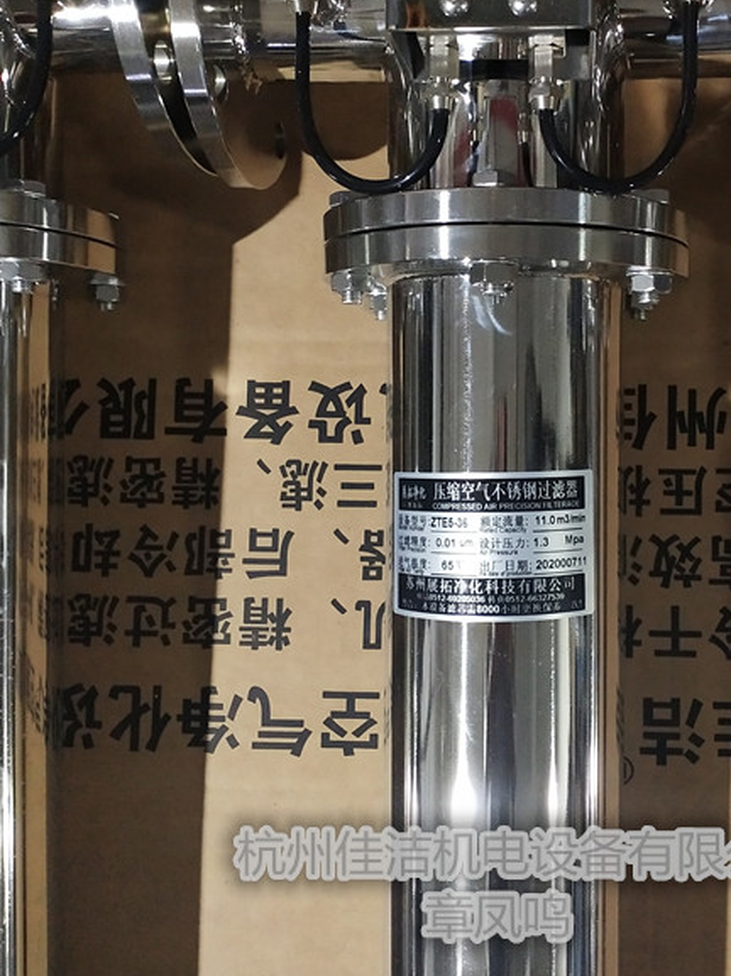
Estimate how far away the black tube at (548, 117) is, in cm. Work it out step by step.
Opposite edges: (540, 135), (699, 14)
True span ≈ 8.2 cm
Span in the image = √((699 − 540)² + (135 − 14)²) = 200 px
Focal length ≈ 1170 px
Depth = focal length × true span ÷ span in the image = 1170 × 8.2 ÷ 200 = 48.0 cm
